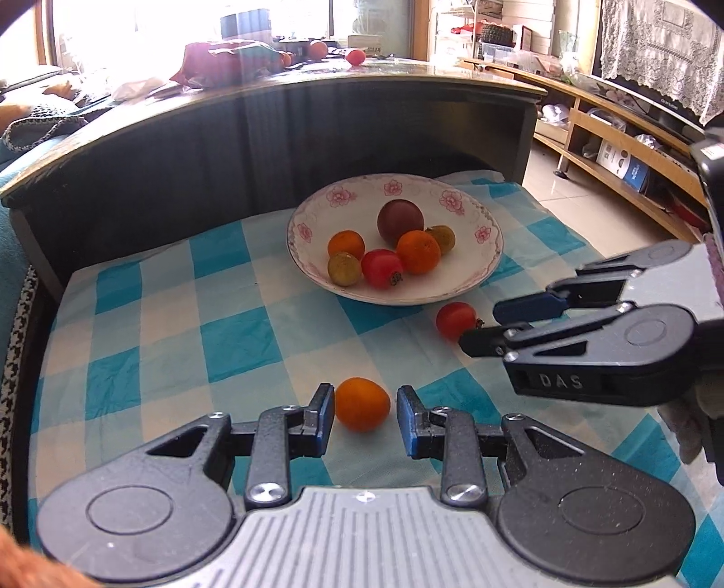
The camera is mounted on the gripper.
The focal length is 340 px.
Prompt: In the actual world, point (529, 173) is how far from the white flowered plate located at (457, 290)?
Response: Somewhere around 117.8 cm.

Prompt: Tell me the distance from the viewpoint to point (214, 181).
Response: Approximately 27.2 cm.

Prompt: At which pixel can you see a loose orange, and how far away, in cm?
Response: (362, 404), 17.6 cm

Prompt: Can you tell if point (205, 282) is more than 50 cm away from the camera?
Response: no

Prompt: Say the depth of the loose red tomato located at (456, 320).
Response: I'd estimate 21.6 cm.

